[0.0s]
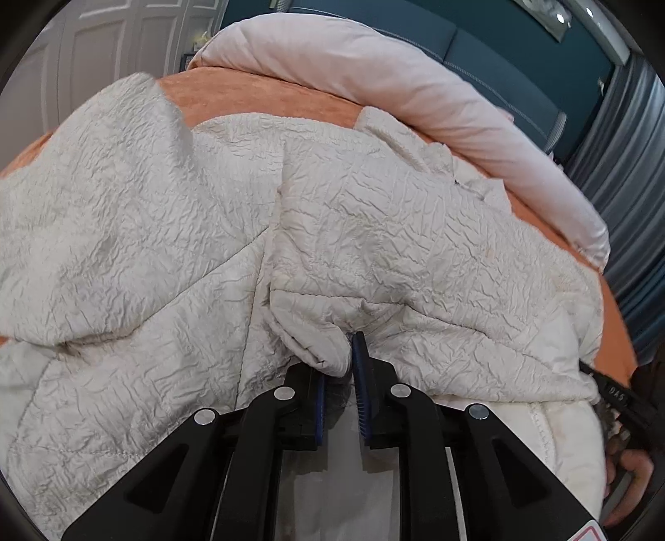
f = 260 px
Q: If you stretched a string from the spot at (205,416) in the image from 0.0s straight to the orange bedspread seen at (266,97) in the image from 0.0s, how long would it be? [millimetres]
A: 466 millimeters.
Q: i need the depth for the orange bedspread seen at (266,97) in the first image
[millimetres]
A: 352 millimeters.
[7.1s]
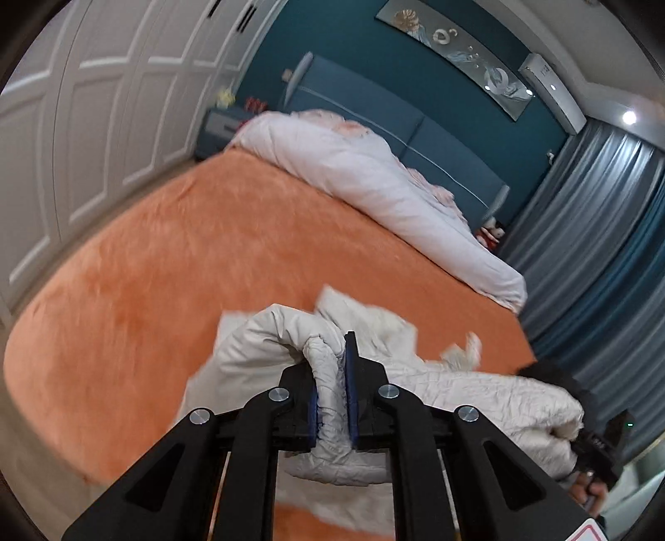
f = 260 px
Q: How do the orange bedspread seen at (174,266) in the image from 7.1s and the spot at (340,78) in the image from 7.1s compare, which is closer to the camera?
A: The orange bedspread seen at (174,266) in the image from 7.1s.
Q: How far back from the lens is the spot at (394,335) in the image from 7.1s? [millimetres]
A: 519 millimeters.
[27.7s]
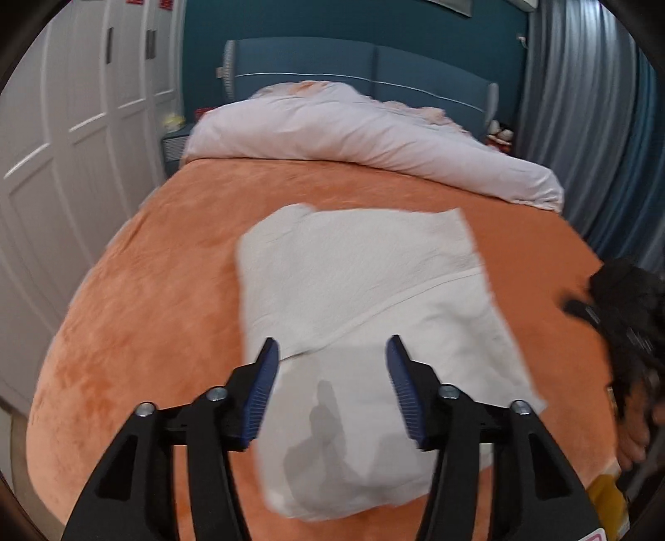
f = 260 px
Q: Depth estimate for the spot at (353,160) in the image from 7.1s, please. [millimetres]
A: 953 millimeters.
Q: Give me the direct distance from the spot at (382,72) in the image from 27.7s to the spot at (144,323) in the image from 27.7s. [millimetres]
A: 1758 millimeters.
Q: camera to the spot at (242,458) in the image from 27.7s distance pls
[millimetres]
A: 215 millimeters.
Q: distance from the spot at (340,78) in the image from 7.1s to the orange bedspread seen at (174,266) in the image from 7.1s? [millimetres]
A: 1684 millimeters.
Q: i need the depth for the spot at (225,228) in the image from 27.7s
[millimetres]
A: 498 millimeters.
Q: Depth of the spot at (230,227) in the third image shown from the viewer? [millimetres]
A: 502 millimeters.
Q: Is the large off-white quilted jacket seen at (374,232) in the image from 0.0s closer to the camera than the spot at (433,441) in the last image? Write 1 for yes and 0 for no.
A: 0
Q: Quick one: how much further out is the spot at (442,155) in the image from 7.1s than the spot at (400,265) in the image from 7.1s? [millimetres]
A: 752 millimeters.
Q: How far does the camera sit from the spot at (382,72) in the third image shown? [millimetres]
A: 1215 millimeters.
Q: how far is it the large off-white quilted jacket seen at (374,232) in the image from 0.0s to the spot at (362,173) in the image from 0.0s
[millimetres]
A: 35 millimeters.
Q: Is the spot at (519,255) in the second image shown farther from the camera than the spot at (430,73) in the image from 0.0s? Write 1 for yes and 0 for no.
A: 1
